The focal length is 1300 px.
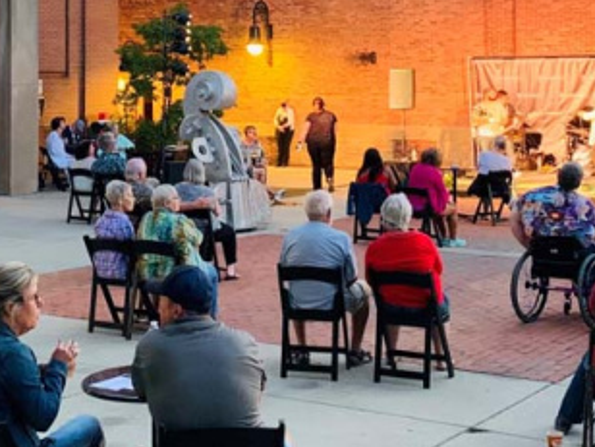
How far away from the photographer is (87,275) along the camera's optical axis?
48.9 ft

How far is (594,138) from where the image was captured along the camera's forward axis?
25953 millimetres

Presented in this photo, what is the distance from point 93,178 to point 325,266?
10.1 metres

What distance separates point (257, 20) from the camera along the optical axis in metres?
31.9

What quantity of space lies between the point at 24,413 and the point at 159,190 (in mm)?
5858

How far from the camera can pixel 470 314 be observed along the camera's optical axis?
41.5 feet

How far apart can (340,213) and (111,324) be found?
11135 mm

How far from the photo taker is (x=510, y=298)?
1314 centimetres

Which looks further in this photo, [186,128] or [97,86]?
[97,86]

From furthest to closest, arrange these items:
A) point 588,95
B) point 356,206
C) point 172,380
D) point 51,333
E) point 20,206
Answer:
point 588,95
point 20,206
point 356,206
point 51,333
point 172,380

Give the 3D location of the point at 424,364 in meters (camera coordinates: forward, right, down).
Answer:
(9.70, 0.94, 1.04)

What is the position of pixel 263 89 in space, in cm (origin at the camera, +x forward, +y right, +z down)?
(3241, -85, -334)

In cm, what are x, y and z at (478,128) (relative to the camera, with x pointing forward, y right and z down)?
(2858, 396, -208)

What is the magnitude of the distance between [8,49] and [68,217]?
5.09 m

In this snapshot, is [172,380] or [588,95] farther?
[588,95]

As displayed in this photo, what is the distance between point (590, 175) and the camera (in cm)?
2637

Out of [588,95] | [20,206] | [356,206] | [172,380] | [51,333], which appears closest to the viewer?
[172,380]

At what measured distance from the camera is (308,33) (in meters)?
31.4

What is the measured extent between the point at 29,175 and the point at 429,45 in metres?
9.84

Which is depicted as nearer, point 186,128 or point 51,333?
point 51,333

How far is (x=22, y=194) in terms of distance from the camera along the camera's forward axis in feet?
81.2

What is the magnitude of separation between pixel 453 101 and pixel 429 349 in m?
20.5

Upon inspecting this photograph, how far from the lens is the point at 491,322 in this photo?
12.2 meters
